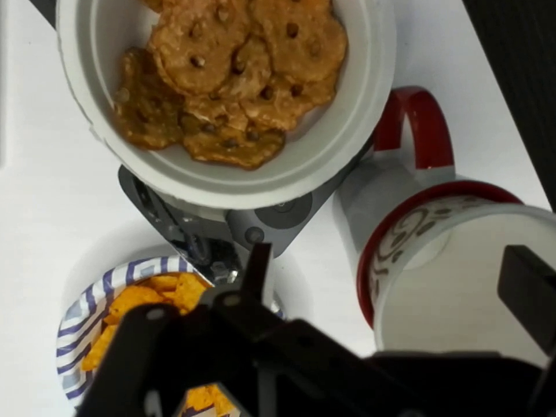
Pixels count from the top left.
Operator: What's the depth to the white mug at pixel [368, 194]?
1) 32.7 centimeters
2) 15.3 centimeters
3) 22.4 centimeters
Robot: 3
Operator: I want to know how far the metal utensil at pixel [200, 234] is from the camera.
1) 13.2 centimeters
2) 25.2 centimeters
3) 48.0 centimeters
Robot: 2
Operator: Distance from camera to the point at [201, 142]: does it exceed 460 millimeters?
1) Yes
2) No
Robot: 2
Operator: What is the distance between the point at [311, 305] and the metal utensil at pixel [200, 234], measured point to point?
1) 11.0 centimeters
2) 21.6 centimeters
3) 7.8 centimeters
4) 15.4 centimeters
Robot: 1
